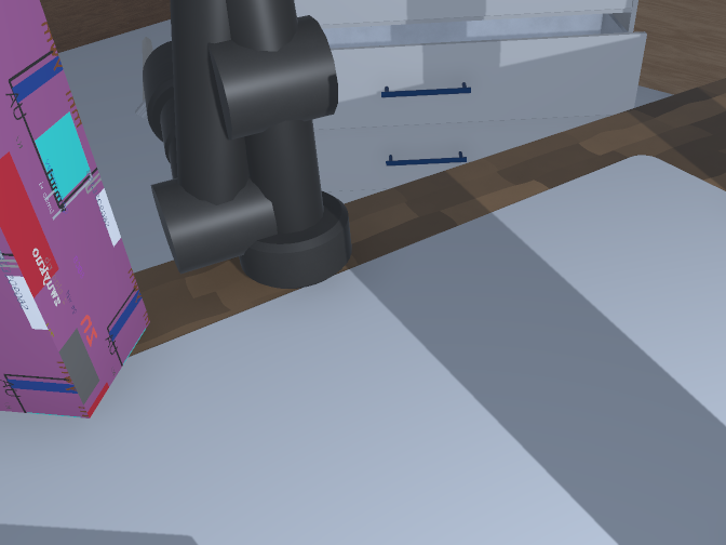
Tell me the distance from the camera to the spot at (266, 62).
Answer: 36.8 cm
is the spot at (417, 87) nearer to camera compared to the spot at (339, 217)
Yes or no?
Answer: no
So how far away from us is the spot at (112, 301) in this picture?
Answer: 38.7 cm
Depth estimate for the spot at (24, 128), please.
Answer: 30.9 cm
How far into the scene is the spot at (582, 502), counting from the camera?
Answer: 30.8 cm
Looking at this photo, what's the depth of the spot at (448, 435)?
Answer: 34.4 cm
